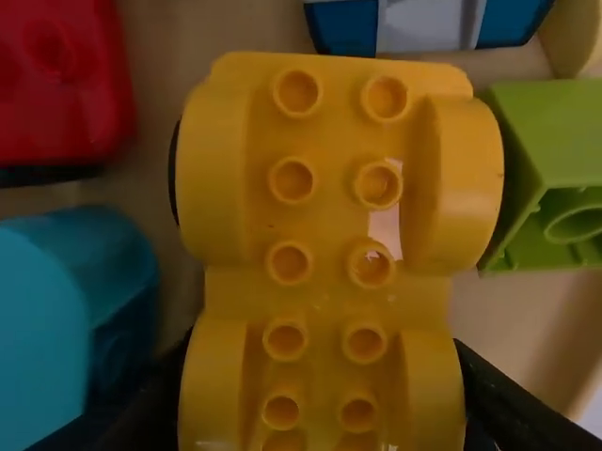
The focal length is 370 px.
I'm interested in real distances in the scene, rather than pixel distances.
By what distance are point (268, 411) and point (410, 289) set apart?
0.040 metres

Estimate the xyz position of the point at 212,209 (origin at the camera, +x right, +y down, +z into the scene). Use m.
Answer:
(-0.017, -0.004, 0.066)

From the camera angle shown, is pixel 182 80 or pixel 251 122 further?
pixel 182 80

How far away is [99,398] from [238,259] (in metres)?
0.042

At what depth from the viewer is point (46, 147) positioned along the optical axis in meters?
0.068

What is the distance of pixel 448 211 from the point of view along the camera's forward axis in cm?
6.4

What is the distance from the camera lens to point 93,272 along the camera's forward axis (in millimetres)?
71

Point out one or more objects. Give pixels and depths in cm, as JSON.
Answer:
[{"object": "green block", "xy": [554, 168], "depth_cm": 6.4}, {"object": "red block", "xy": [66, 76], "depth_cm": 6.7}, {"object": "light-blue rounded block", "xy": [56, 311], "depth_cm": 6.5}, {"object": "blue-and-white block", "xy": [429, 23], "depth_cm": 7.5}]

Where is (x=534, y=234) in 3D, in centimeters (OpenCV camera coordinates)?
(5.0, 0.1, 8.0)

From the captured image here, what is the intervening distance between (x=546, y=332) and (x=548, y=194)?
48mm

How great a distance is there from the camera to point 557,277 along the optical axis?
0.320 ft

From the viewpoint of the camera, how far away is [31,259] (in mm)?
63

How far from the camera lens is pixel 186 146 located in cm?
6.3

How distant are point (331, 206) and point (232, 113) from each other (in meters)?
0.025

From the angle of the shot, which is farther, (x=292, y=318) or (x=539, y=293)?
(x=539, y=293)

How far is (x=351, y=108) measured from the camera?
0.069m

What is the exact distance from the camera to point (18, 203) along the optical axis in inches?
3.74
